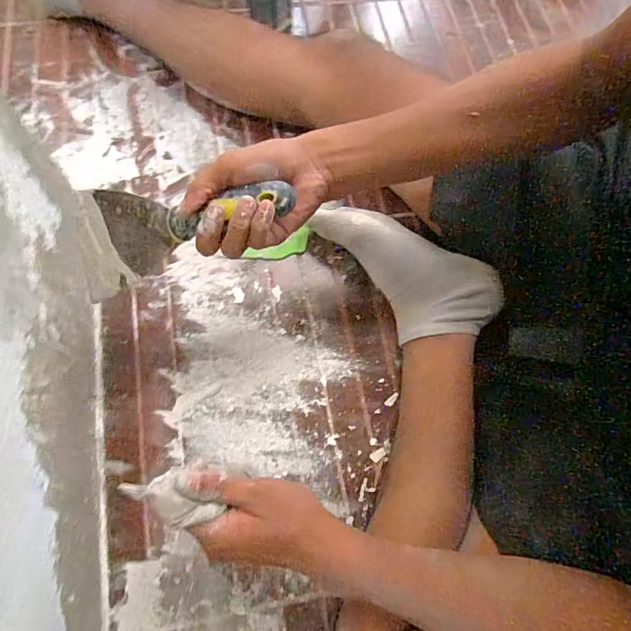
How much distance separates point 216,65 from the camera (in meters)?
0.55

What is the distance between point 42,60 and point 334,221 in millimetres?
509

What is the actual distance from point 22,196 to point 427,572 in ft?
1.45

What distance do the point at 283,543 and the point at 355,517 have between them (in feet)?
0.50

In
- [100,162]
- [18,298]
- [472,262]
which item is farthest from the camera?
[100,162]

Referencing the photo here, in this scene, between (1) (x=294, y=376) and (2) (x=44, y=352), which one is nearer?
(2) (x=44, y=352)

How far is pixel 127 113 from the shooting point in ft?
1.89

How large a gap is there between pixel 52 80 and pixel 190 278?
37.7 cm

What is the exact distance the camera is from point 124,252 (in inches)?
14.57

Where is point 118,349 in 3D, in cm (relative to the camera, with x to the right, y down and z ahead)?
(-22.0, 3.8, 47.0)

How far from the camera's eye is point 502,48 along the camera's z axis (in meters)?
0.69

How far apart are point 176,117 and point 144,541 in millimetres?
523

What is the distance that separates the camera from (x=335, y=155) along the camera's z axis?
0.34 metres

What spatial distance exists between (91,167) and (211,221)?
0.33 m

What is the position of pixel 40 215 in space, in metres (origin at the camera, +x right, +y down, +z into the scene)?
(-0.252, -0.092, 0.384)

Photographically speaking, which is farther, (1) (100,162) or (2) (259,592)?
(1) (100,162)

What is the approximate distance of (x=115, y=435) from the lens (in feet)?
1.44

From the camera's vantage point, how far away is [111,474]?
0.43 meters

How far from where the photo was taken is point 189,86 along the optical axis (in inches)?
23.21

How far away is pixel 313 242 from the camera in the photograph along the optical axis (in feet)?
1.73

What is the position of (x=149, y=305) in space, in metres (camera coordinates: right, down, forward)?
(-0.193, -0.012, 0.488)

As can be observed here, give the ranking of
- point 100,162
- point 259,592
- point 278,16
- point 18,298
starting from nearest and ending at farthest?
point 18,298 → point 259,592 → point 100,162 → point 278,16

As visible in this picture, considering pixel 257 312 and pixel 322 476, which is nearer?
pixel 322 476
